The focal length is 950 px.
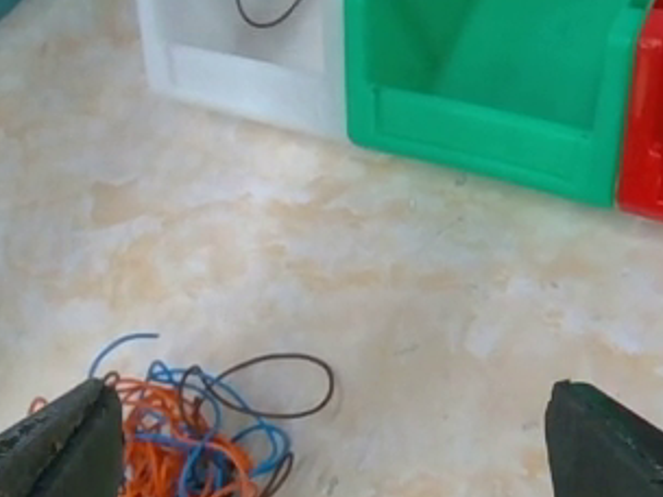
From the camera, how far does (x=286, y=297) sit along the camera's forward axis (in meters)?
0.430

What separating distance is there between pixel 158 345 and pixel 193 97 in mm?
121

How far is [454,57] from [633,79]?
5.02 inches

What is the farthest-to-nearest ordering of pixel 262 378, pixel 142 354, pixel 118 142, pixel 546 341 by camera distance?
pixel 118 142 → pixel 142 354 → pixel 262 378 → pixel 546 341

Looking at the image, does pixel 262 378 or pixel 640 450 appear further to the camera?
pixel 262 378

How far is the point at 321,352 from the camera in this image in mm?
411

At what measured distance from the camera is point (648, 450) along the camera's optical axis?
0.107 metres

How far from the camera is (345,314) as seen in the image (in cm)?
41.4

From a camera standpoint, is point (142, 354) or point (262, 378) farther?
point (142, 354)

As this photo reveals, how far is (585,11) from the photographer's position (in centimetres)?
42.6

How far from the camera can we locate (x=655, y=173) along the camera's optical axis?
33.5cm

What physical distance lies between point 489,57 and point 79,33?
26.0cm

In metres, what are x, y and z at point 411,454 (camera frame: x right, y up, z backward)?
(0.032, -0.082, -0.375)

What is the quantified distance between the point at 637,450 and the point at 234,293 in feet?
1.131

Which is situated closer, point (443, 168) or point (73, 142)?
point (443, 168)

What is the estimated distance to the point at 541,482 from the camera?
0.350m

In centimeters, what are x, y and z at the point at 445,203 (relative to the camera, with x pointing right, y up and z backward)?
(5.1, 2.0, -41.6)

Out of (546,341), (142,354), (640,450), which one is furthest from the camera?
(142,354)

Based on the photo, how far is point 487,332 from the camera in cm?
38.3

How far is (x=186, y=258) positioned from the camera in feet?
1.519

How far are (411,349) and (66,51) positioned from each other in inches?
11.80

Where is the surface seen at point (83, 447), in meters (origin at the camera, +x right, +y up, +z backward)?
(-0.033, -0.027, -0.127)

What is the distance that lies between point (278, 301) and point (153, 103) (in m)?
0.151
